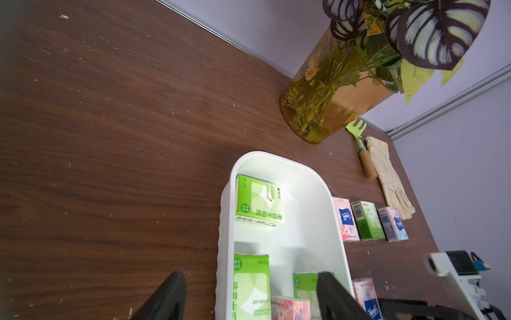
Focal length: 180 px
- My fingers need to get to the green packet seen at (251, 284). Left or right, up or down, forward or back, by how much each?
[A] 0.005 meters left / 0.099 meters up / 0.060 meters forward [B] 0.005 meters left / 0.099 meters down / 0.060 meters forward
- [B] 0.005 meters left / 0.099 meters down / 0.060 meters forward
- Quick one: fingertip distance to the pink packet seen at (343, 207)?
[A] 0.212 meters [B] 0.298 meters
- [B] 0.298 meters
- State the lateral offset of the white storage box seen at (304, 246) with respect to the gripper tips.
[A] 0.075 meters right [B] 0.075 meters left
- [A] 0.075 meters right
- How far should the end effector advance along its axis to be level with the white storage box seen at (304, 246)?
[A] 0.087 meters [B] 0.139 meters
- [B] 0.139 meters
